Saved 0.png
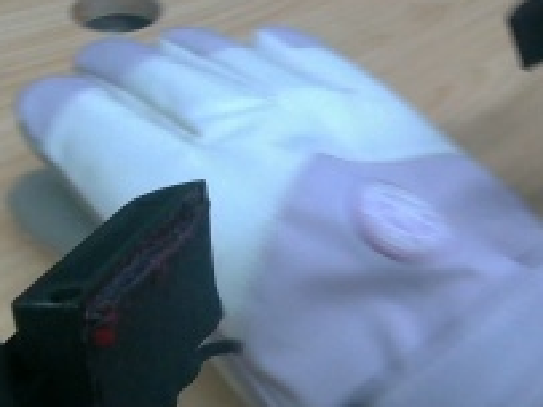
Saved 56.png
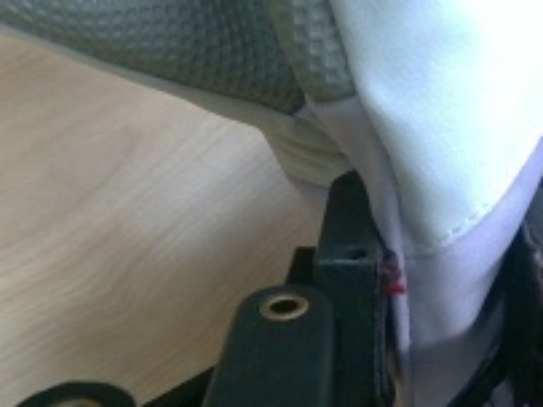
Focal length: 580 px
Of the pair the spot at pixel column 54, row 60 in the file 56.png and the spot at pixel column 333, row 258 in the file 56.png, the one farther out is the spot at pixel column 54, row 60 in the file 56.png.
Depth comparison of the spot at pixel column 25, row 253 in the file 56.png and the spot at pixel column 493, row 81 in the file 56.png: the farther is the spot at pixel column 25, row 253 in the file 56.png.
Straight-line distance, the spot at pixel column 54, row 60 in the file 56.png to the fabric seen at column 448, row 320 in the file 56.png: 22 centimetres.
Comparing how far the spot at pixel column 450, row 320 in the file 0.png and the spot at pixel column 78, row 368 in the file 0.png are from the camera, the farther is the spot at pixel column 450, row 320 in the file 0.png.
